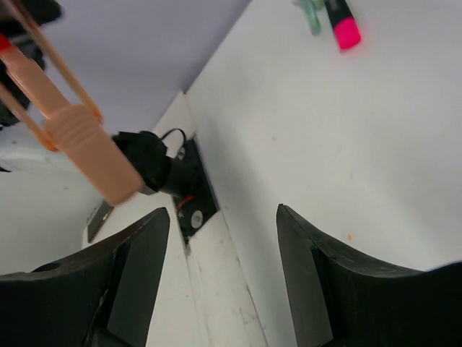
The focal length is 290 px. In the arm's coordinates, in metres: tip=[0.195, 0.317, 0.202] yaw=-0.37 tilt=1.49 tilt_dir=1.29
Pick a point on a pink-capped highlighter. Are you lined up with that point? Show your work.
Pink-capped highlighter: at (344, 23)
Going straight down, the gripper lands at: (370, 271)
Gap right in the picture ≈ 0.062 m (measured parallel to the ground, though from here the point appears left of the landing spot)
Gap up in the picture ≈ 0.278 m
Picture right, in the arm's axes = (cos(yaw), sin(yaw)) = (cos(-0.37), sin(-0.37)) = (0.932, -0.362)
Picture up, in the arm's axes = (-sin(yaw), cos(yaw)) = (0.362, 0.932)
Move = gap right × picture right + gap up × picture up = 0.062 × (0.932, -0.362) + 0.278 × (0.362, 0.932) = (0.158, 0.237) m
New position = tip + move = (0.195, 0.317) + (0.158, 0.237) = (0.353, 0.554) m
Length of the move = √(0.158² + 0.237²) = 0.285 m
Lined up (within 0.02 m)? 0.285 ≥ 0.02, so no
